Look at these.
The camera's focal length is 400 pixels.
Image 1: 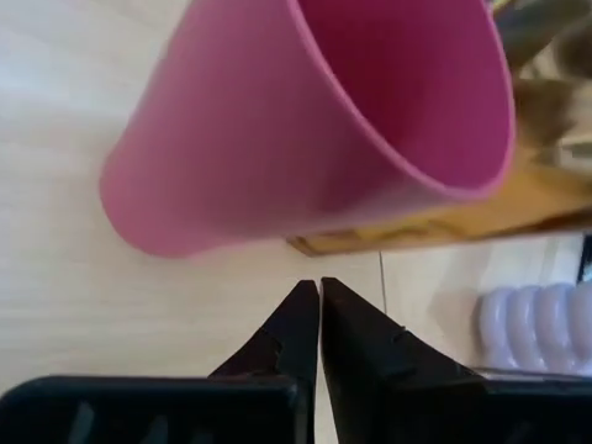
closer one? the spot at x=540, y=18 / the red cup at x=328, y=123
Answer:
The closer one is the red cup at x=328, y=123.
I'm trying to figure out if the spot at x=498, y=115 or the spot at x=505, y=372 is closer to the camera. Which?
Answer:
the spot at x=498, y=115
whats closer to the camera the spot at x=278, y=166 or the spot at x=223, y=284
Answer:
The spot at x=278, y=166 is in front.
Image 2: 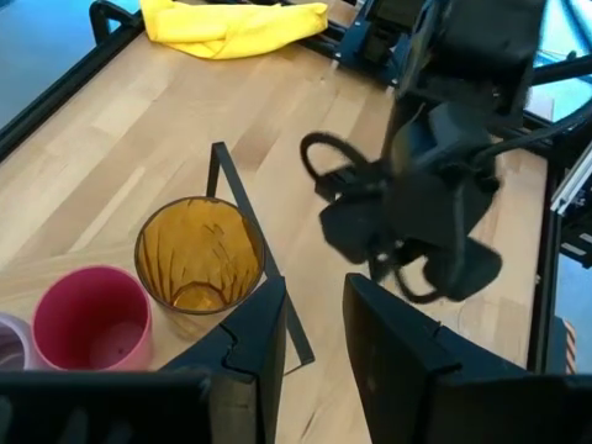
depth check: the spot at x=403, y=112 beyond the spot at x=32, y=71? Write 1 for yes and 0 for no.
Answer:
0
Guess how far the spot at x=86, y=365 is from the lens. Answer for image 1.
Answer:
Maybe 134 mm.
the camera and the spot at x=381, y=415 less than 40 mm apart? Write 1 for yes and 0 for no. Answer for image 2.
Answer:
0
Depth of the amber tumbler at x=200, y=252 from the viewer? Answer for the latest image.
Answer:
The depth is 358 mm.
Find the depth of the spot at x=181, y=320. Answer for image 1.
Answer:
I'd say 160 mm.
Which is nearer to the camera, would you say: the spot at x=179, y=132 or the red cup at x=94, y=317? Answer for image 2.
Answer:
The red cup at x=94, y=317 is closer to the camera.
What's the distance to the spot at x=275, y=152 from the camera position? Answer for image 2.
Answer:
Close to 591 mm.
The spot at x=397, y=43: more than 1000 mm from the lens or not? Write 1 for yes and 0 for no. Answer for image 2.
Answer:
0
